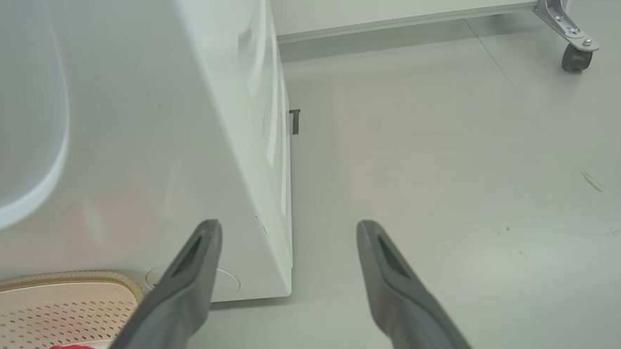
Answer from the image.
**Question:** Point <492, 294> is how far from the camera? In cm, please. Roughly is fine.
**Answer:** approximately 42 cm

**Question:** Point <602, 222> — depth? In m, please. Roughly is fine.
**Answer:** approximately 0.47 m

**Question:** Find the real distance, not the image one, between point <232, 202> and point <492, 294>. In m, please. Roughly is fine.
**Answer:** approximately 0.33 m

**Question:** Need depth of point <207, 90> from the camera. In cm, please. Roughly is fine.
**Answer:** approximately 20 cm

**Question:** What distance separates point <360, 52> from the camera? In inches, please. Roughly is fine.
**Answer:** approximately 33 in

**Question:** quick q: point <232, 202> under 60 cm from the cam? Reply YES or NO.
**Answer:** YES

